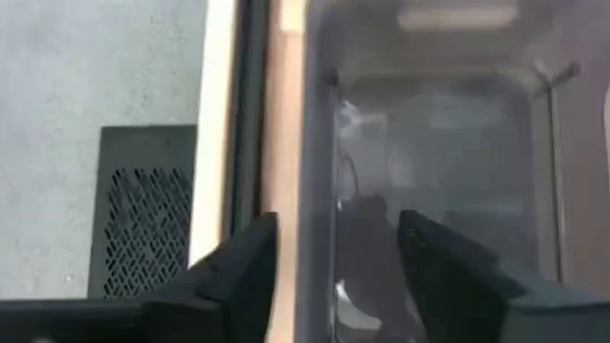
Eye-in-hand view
[request] How far into the scene is the spot at pixel column 212, row 226, counting from the camera? Answer in cm.
[reply] 22.2 cm
[request] Tell me the distance from the viewpoint to the spot at pixel column 518, row 173. Answer in cm.
[reply] 21.8 cm
[request] What depth does the camera see the spot at pixel column 270, row 77 at? Answer in cm.
[reply] 24.2 cm
[request] For this image, determine the depth of the spot at pixel column 316, row 11. Answer in cm.
[reply] 24.4 cm
[request] Distance, the spot at pixel column 270, row 77 to the spot at pixel column 161, row 73? Answer in cm.
[reply] 106.5 cm
[request] What's the range from the camera to the spot at pixel column 335, row 317? Answer in cm.
[reply] 21.9 cm
